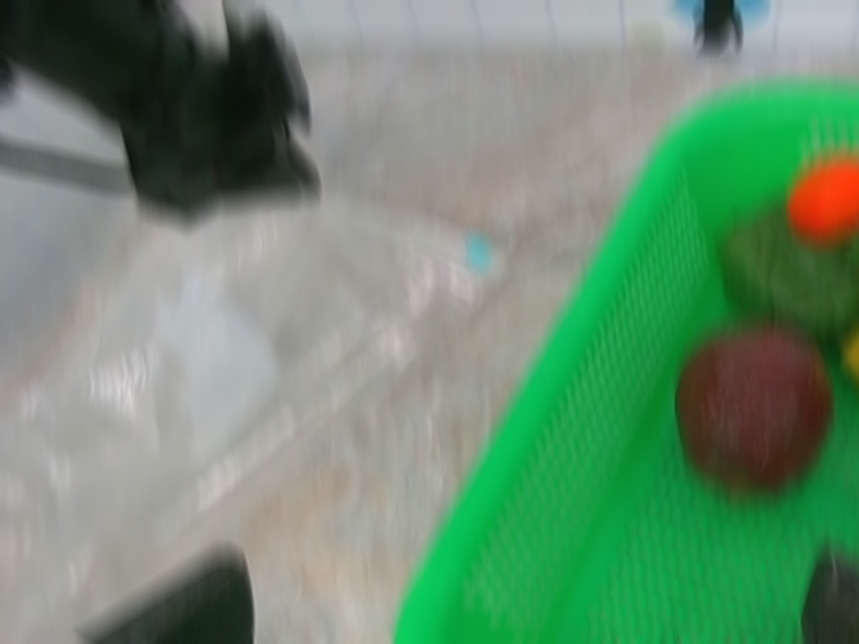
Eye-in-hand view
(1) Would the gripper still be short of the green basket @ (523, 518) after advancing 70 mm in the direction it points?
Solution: Yes
